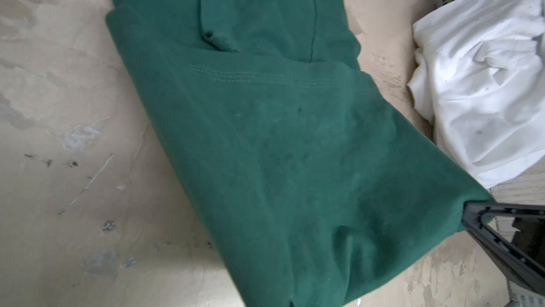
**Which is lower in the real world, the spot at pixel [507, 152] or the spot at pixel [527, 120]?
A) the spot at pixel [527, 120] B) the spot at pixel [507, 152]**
B

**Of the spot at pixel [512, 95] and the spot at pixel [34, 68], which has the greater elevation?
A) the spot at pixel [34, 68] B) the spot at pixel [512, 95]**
B

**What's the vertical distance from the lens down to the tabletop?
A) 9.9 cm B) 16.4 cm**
B

